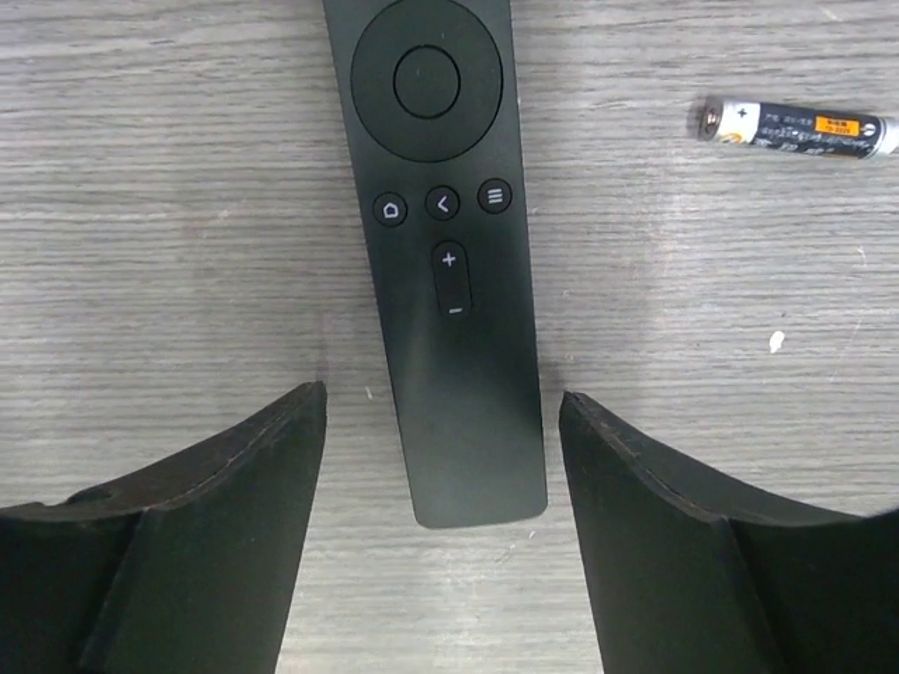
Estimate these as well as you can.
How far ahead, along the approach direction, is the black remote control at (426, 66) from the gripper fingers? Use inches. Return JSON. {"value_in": 1.3}
